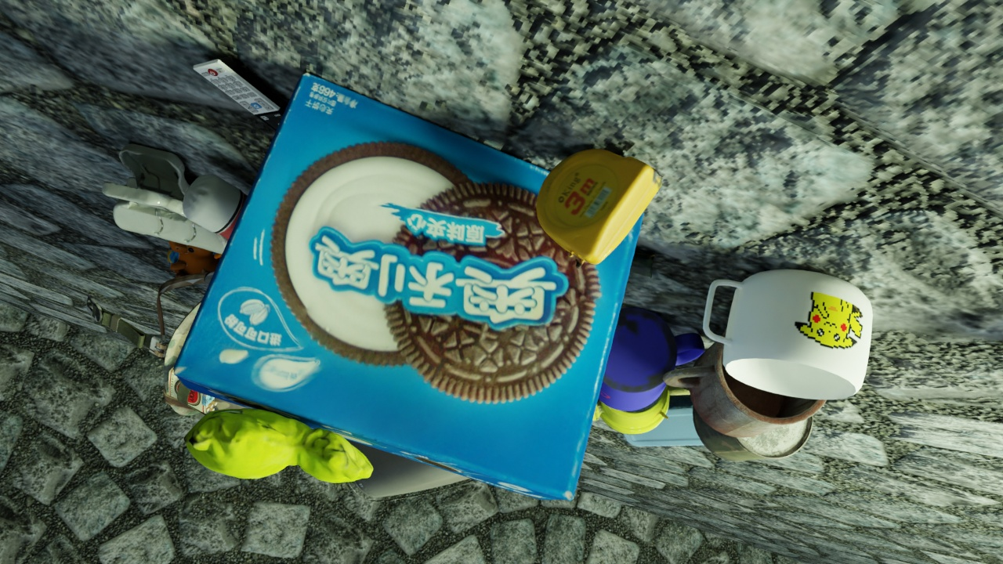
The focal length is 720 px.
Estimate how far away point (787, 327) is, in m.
0.48
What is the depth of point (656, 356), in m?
0.64
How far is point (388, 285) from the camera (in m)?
0.42
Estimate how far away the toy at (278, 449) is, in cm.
38.4
